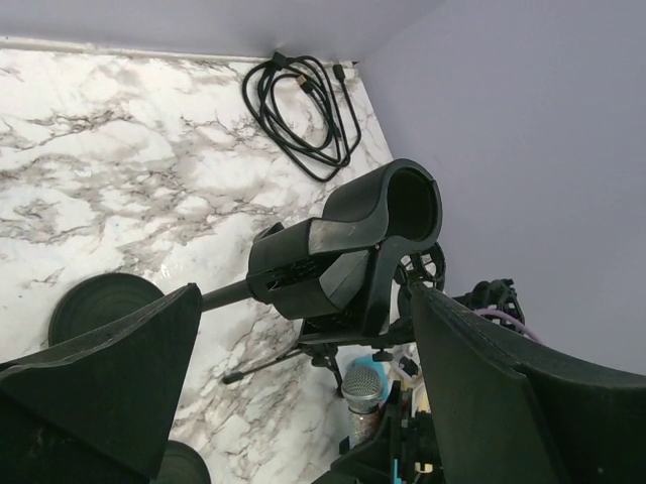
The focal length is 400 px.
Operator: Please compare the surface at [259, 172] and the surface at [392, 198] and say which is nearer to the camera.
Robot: surface at [392, 198]
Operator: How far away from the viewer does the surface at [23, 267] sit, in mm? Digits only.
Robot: 339
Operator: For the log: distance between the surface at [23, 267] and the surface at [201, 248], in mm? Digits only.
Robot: 173
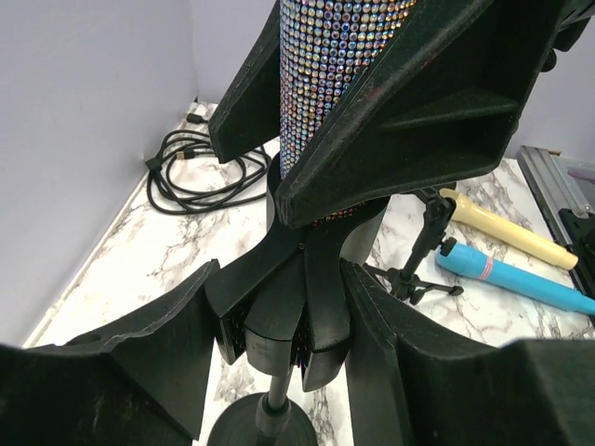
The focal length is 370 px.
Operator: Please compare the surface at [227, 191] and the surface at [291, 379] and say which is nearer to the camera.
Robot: surface at [291, 379]
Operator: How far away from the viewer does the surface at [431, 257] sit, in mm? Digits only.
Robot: 565
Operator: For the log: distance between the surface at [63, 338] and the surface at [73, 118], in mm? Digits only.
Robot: 258
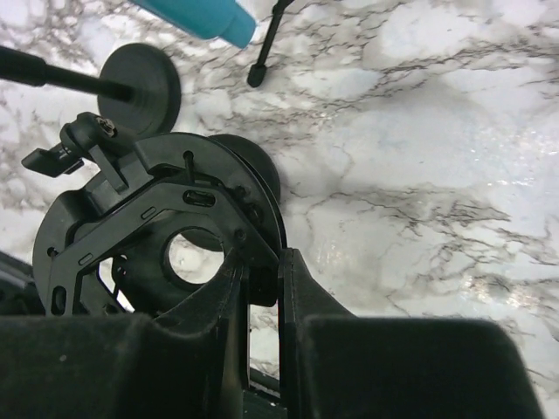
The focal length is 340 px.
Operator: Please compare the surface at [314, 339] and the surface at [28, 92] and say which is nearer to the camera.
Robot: surface at [314, 339]
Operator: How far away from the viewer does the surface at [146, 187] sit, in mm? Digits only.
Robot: 139
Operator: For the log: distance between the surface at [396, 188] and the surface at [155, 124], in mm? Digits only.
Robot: 251
